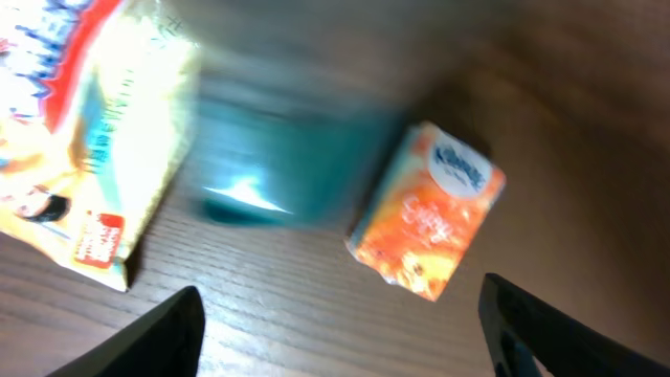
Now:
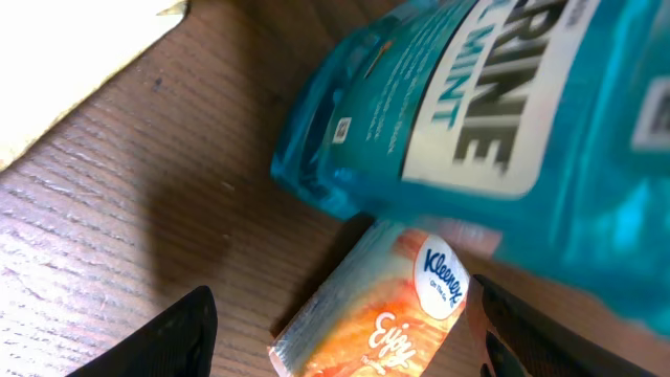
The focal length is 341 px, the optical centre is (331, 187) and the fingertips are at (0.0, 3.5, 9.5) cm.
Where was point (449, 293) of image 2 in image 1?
[469, 180]
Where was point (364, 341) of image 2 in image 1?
[400, 219]
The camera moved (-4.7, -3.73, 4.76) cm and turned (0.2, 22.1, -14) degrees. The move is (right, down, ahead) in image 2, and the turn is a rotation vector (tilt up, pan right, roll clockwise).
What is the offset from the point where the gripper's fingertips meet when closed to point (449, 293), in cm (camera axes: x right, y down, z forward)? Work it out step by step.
Match in image 1: (469, 180)
Lens distortion: small
With the camera's turn undone = (469, 180) rotated by (-0.2, -22.1, 14) degrees = (329, 197)
Shift in x = 329 - 449 = -120 px
Pixels from centre = 329 - 331 = -2 px
Depth = (focal length * move right - pixels from centre * move ahead) / shift = (341 * (-4.7) - (-2) * 4.76) / (-120) = (-1602.7 - (-9.52)) / (-120) = -1593.18 / (-120) = 13.3 cm
Right of the camera = (x - centre x) * depth / focal length = (449 - 331) * 13.3 / 341 = 4.6 cm
Down from the camera = (y - centre y) * depth / focal length = (293 - 187) * 13.3 / 341 = 4.1 cm
From the fingertips = (right, down, depth) - fingertips = (4.6, 4.1, 13.3) - (0.0, 3.5, 9.5) = (4.6, 0.6, 3.8) cm
Is that point where the fingertips would close? no
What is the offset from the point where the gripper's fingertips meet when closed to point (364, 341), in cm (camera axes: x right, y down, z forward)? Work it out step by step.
Match in image 1: (400, 219)
Lens distortion: small
With the camera's turn undone = (400, 219) rotated by (-0.2, -22.1, 14) degrees = (258, 220)
Shift in y = 220 - 341 = -121 px
Pixels from centre = 220 - 187 = 33 px
Depth = (focal length * move down - pixels from centre * move ahead) / shift = (341 * (-3.73) - 33 * 4.76) / (-121) = (-1271.93 - 157.08) / (-121) = -1429.01 / (-121) = 11.8 cm
Right of the camera = (x - centre x) * depth / focal length = (364 - 331) * 11.8 / 341 = 1.1 cm
Down from the camera = (y - centre y) * depth / focal length = (341 - 187) * 11.8 / 341 = 5.3 cm
From the fingertips = (right, down, depth) - fingertips = (1.1, 5.3, 11.8) - (0.0, 3.5, 9.5) = (1.1, 1.8, 2.3) cm
Is that point where the fingertips would close? no
